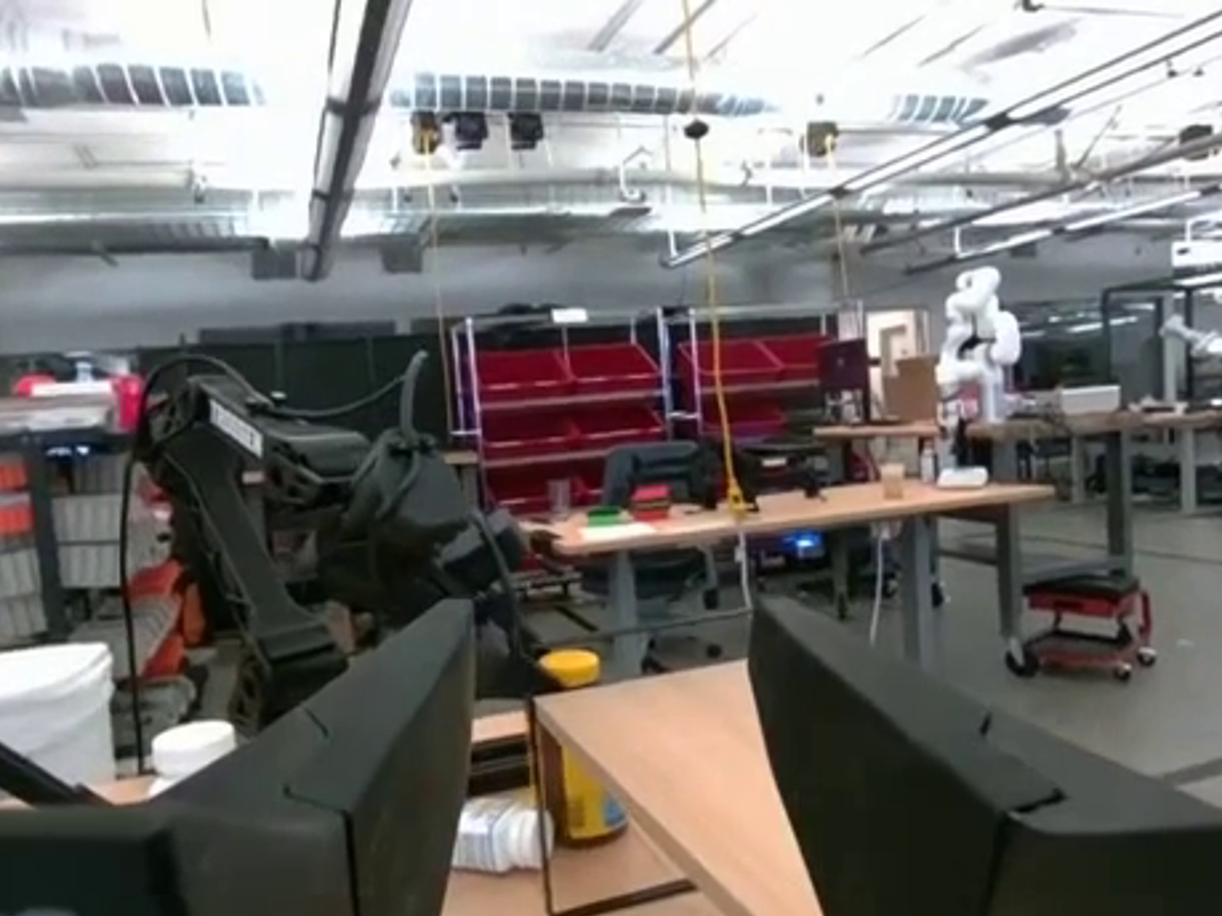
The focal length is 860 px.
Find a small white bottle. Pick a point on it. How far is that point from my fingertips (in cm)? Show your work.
Where the fingertips would meet: at (611, 630), depth: about 10.9 cm
Small white bottle: at (499, 848), depth: about 60.7 cm
Ahead = object depth - fingertip depth = 60.7 - 10.9 = 49.8 cm
Right of the fingertips: about -3.1 cm
Down from the fingertips: about 23.9 cm
Total distance = sqrt(ahead^2 + right^2 + down^2) = sqrt(49.8^2 + (-3.1)^2 + 23.9^2) = 55.3 cm
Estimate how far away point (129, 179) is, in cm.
422.5
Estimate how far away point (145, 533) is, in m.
2.702
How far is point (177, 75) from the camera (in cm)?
343.1
